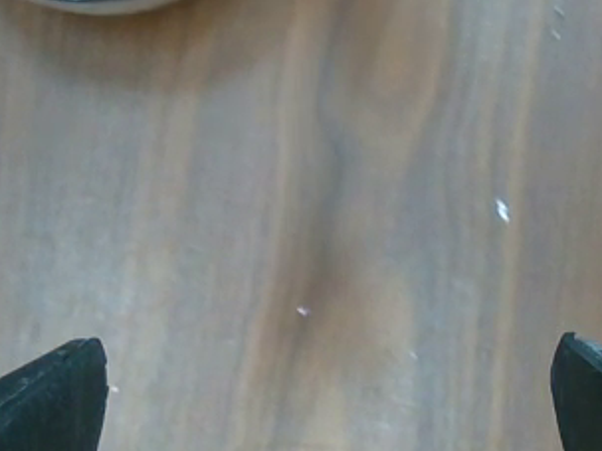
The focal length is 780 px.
Estimate depth: the spot at pixel (26, 283). Answer in centimetres. Reply in plain English.
The estimated depth of the spot at pixel (26, 283) from the camera is 30.1 centimeters.
Estimate depth: the spot at pixel (74, 404). Answer in centimetres. Reply in plain English.
The estimated depth of the spot at pixel (74, 404) from the camera is 13.1 centimeters.
Estimate depth: the spot at pixel (100, 264). Answer in centimetres. Reply in plain English.
The estimated depth of the spot at pixel (100, 264) from the camera is 30.2 centimeters.
Estimate depth: the spot at pixel (561, 285). Answer in centimetres. Reply in plain English.
The estimated depth of the spot at pixel (561, 285) from the camera is 30.6 centimeters.
